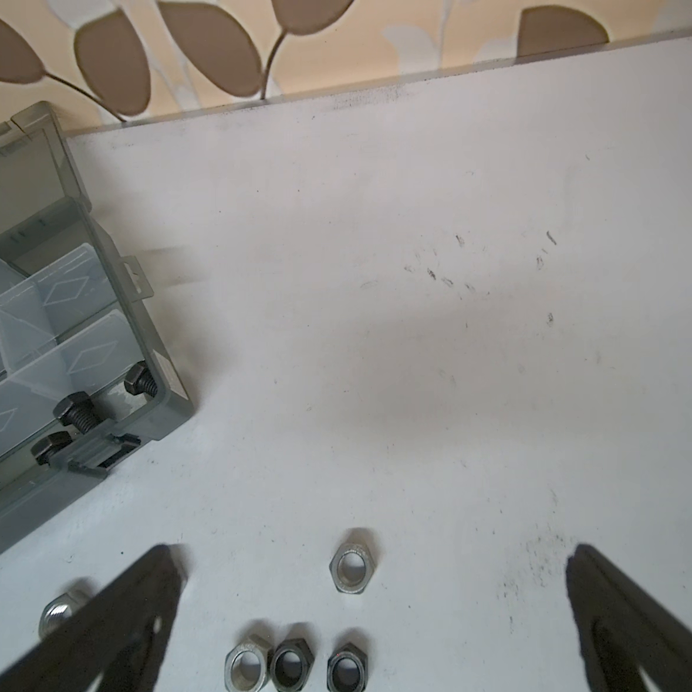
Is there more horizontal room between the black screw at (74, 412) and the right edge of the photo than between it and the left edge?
yes
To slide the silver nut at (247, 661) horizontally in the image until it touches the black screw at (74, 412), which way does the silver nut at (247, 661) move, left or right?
left
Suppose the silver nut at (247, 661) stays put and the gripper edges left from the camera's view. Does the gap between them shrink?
yes
